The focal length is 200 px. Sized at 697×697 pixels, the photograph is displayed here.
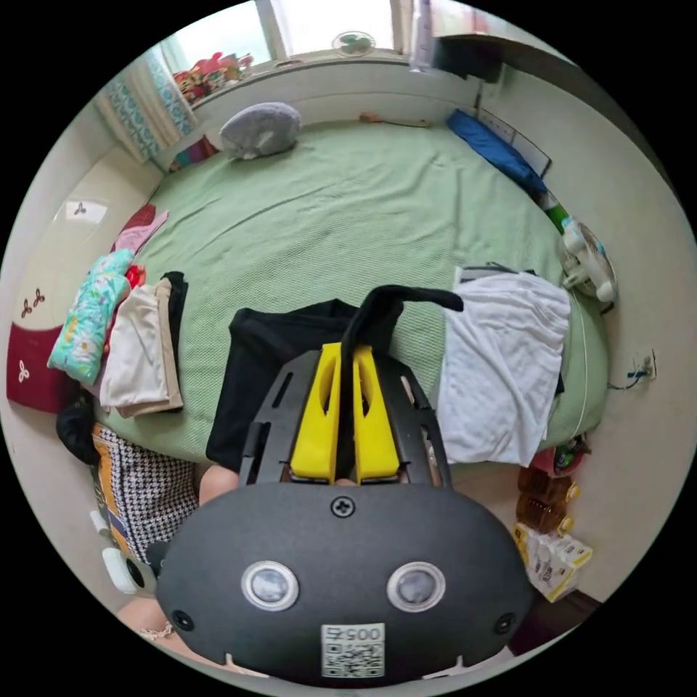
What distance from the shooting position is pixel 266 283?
431 mm

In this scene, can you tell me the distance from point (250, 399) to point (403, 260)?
42.8 centimetres

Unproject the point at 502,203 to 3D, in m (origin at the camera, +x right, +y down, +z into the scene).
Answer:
(0.492, -0.479, 0.441)

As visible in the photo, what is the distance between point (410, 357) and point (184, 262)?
0.711m

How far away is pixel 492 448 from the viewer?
0.936ft

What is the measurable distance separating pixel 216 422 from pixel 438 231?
66.8cm

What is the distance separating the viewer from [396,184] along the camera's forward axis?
480 mm

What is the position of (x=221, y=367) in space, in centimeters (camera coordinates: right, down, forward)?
(-28.8, 3.6, 39.7)

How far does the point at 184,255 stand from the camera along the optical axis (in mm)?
484

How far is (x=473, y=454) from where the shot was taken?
0.285m

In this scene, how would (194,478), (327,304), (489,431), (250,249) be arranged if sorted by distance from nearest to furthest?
(489,431), (327,304), (250,249), (194,478)

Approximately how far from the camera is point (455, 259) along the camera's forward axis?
39.6 cm

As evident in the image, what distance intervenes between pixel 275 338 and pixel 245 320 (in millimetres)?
94

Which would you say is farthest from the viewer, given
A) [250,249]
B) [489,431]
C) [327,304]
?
[250,249]

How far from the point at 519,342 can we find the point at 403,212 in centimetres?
41.0

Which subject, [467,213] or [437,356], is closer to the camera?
[437,356]

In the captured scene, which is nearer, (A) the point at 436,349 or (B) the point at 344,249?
(A) the point at 436,349

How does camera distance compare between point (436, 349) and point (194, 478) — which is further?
point (194, 478)

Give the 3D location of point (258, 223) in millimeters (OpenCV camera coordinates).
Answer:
(-266, -366, 480)

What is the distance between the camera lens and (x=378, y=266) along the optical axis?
405 millimetres

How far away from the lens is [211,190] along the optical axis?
0.581 meters

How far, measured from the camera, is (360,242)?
42.7 cm

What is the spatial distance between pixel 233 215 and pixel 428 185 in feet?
2.047
